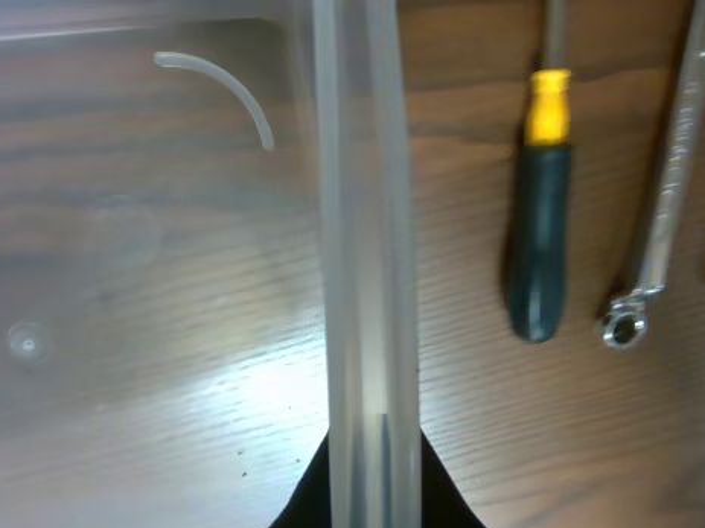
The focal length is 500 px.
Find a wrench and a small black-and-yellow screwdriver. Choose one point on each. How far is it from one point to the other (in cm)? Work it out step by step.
Wrench: pixel (625, 318), depth: about 21.0 cm
Small black-and-yellow screwdriver: pixel (544, 165), depth: about 16.6 cm
Offset in the image plane: about 7.5 cm
Depth offset = 21.0 - 16.6 = 4.4 cm
Straight-line distance = sqrt(offset in the image plane^2 + depth offset^2) = sqrt(7.5^2 + 4.4^2) = 8.7 cm
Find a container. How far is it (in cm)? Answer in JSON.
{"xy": [124, 321], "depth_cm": 17.5}
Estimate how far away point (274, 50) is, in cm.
15.1
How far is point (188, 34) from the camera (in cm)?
14.5
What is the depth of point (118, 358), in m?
0.180
